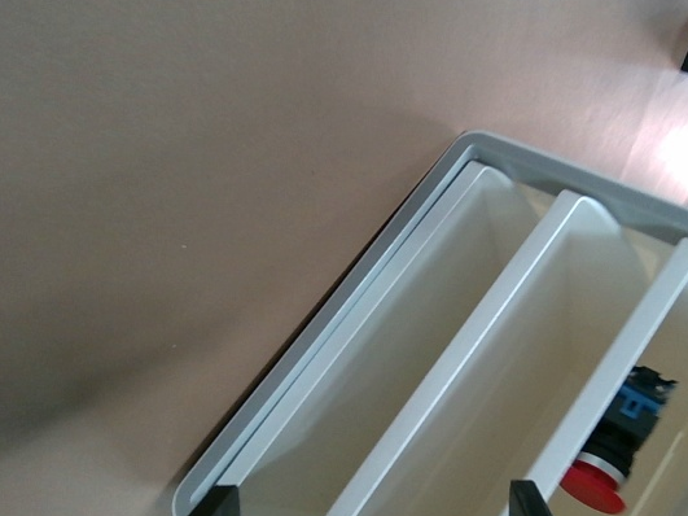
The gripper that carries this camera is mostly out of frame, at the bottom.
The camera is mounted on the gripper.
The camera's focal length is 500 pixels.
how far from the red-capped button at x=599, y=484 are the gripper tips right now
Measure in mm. 132 millimetres
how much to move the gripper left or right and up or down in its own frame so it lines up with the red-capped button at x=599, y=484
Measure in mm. right 103 millimetres; down 30 millimetres
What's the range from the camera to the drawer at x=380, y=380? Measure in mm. 302 millimetres
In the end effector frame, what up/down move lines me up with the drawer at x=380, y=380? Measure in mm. up 7 millimetres
